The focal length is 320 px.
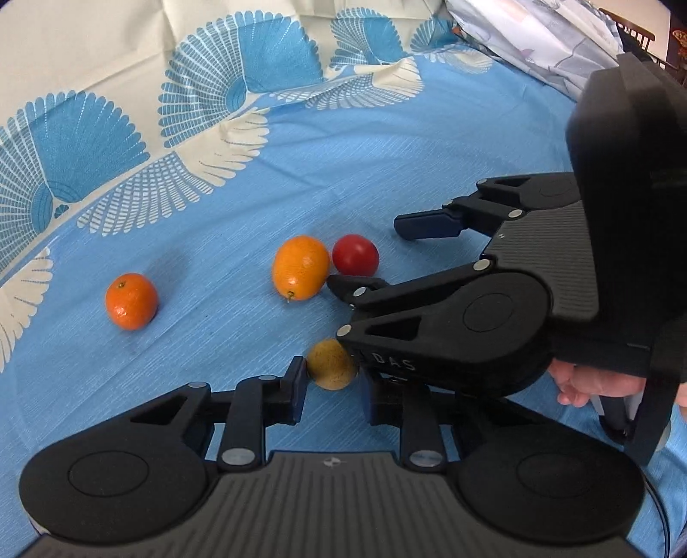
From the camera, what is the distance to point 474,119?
1.089ft

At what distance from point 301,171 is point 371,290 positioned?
0.168 meters

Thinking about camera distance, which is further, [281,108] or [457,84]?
[457,84]

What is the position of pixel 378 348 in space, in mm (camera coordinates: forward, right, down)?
(114, 16, 22)

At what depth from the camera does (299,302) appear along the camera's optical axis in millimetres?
189

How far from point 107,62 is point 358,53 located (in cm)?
39.8

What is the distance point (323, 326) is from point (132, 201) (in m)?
0.250

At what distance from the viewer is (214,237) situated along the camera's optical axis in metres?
0.229

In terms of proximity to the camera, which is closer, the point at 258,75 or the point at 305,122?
the point at 305,122

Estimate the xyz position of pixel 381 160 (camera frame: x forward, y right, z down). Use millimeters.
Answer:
(271, 42, -115)

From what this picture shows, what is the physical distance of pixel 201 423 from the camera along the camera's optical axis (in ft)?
0.265

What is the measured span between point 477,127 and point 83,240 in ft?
1.476

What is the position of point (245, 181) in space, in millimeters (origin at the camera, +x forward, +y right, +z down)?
(270, -81, -96)

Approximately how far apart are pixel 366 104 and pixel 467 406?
383 mm

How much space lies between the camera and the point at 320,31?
0.375 metres

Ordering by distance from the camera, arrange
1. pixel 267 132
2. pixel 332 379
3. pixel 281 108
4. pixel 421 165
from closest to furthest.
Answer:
pixel 332 379 < pixel 421 165 < pixel 267 132 < pixel 281 108

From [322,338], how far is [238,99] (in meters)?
0.365

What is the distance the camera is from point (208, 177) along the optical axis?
0.282 meters

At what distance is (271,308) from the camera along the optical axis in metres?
0.188

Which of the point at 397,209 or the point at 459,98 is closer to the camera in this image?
the point at 397,209

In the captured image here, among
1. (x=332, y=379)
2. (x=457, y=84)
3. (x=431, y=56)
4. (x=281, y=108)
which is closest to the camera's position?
(x=332, y=379)

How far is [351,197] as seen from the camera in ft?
0.799

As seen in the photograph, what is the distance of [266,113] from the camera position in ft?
1.128
